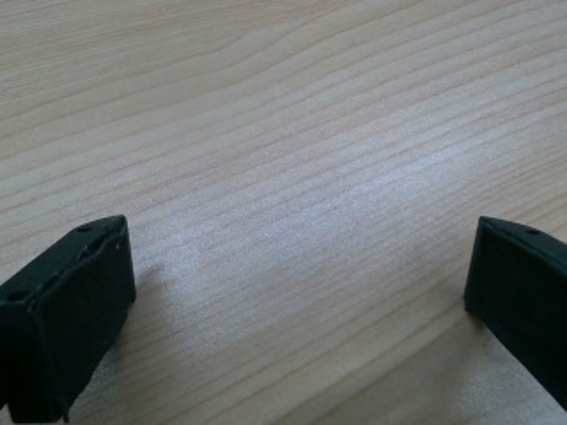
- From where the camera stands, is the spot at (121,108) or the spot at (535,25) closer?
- The spot at (121,108)
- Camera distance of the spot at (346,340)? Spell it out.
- Ninety-six millimetres
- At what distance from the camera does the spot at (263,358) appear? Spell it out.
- Ninety-three millimetres
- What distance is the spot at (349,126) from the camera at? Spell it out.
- One hundred twenty-eight millimetres
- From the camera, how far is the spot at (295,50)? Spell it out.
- One hundred forty-three millimetres
